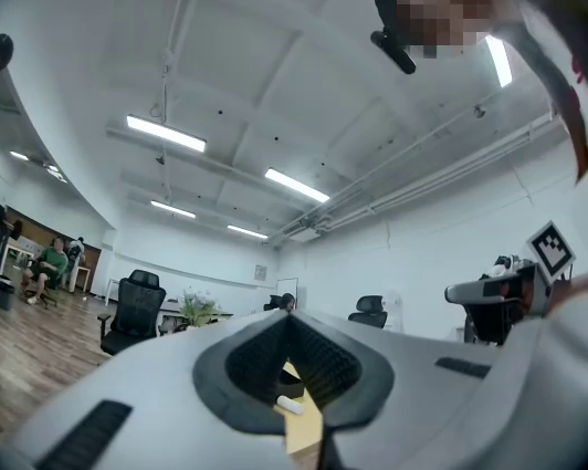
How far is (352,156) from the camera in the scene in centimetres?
303.0

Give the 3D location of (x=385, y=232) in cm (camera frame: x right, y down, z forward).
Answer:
(185.9, -3.9, 319.6)

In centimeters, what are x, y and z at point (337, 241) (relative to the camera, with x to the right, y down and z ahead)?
(112.0, 17.2, 422.7)

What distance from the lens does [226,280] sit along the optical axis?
206.55 inches

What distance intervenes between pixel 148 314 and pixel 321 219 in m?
3.712

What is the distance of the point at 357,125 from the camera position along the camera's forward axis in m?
2.434

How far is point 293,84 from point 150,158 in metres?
3.420

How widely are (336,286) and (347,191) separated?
221.4 centimetres

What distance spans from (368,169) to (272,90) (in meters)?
2.465

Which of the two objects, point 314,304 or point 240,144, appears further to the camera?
point 314,304

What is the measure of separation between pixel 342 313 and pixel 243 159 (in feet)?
12.792

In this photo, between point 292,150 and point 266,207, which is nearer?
point 292,150

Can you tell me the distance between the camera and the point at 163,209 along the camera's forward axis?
424.0cm

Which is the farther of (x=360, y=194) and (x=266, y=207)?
(x=266, y=207)

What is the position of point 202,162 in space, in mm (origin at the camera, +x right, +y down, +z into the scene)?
(-1861, -1499, 2981)

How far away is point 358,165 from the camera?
3.236 m

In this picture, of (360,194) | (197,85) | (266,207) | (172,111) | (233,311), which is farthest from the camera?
(233,311)

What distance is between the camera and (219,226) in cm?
516.8

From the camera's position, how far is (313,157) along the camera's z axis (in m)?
3.102

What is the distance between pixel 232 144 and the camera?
281.4 centimetres

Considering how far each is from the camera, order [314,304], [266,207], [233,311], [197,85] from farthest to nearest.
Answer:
[233,311] > [266,207] > [314,304] > [197,85]

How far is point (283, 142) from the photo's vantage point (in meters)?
2.805

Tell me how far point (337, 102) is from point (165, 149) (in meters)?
2.858
